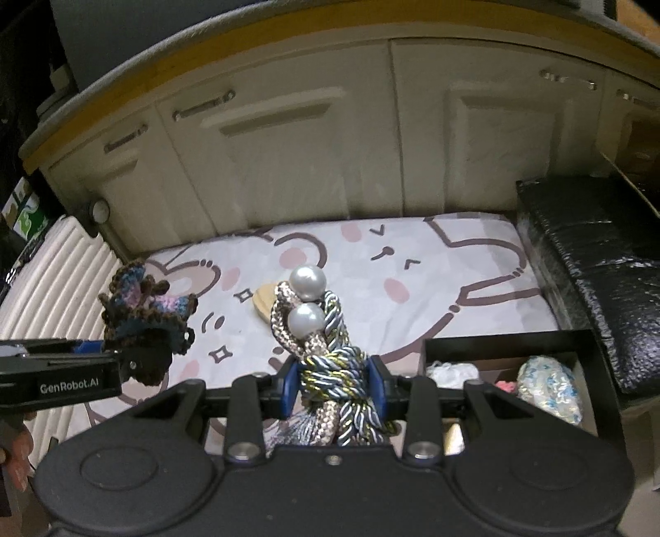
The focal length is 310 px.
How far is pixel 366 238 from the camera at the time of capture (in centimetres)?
47.5

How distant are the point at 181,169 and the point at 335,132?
267 millimetres

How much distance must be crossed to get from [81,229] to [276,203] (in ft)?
1.275

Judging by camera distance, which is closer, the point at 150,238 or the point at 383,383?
the point at 383,383

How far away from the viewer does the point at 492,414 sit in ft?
0.218

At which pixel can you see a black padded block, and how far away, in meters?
[598, 264], 0.269 meters

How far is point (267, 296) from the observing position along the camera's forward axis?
0.403 metres

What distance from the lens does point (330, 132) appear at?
1.309ft

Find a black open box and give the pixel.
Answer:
(507,343)

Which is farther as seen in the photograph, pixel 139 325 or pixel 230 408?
pixel 139 325

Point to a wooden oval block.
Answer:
(264, 304)

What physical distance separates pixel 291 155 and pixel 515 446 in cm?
45.6

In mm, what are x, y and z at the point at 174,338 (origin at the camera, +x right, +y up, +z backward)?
(-109, -35, -184)

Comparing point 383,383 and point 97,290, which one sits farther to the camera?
point 97,290

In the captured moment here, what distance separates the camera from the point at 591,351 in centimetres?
23.5

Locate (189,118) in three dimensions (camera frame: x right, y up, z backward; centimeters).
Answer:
(-22.1, 25.2, -37.3)

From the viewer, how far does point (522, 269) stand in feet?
1.281

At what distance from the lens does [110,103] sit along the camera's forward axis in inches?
12.08

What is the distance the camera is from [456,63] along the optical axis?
0.298 m

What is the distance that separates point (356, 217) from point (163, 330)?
0.394 meters
